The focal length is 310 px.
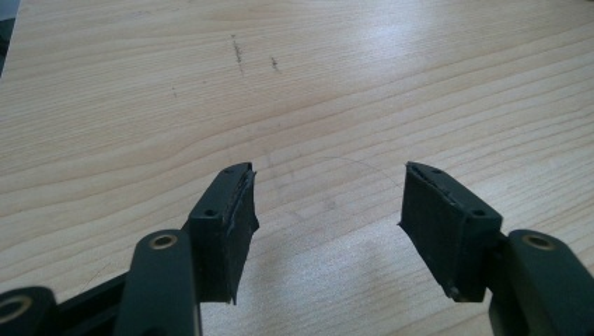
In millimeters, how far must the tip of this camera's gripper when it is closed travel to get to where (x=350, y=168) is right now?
43

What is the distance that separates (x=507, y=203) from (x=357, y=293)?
0.082 meters

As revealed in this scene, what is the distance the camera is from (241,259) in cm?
8.4

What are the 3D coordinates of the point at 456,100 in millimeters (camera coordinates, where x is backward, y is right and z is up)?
(-172, 90, 39)

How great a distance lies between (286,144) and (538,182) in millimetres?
123

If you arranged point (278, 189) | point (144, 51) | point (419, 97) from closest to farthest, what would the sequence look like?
point (278, 189) < point (419, 97) < point (144, 51)

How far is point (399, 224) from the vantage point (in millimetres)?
133

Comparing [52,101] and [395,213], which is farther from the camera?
[52,101]

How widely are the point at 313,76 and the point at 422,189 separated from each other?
0.117 meters

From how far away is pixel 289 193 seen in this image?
0.477ft

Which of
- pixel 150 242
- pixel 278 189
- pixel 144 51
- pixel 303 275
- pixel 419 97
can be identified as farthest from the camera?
pixel 144 51

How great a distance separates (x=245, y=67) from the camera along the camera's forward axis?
7.55 inches

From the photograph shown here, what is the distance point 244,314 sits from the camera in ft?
0.391

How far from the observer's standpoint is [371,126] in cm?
16.4

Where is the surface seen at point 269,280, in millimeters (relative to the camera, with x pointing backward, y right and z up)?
(-125, -11, -46)

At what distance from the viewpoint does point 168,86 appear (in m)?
0.186

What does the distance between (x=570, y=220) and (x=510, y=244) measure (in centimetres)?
10.0

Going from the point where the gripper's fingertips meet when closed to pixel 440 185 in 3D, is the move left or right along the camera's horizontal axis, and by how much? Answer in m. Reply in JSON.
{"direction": "right", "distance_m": 0.030}

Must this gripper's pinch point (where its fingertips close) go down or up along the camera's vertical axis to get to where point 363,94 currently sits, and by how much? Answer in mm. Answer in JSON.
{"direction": "up", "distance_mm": 45}

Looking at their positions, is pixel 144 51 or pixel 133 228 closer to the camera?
pixel 133 228

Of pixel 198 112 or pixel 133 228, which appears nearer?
pixel 133 228

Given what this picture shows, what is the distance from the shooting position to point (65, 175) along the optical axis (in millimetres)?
155

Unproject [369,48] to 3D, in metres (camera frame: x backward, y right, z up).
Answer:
(-0.197, 0.047, 0.078)

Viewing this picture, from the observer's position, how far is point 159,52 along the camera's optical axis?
20.3cm

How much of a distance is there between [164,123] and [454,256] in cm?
15.6

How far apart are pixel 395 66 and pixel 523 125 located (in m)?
0.077

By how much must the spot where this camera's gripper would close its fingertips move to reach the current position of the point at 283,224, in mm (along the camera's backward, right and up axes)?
(-26, -16, -24)
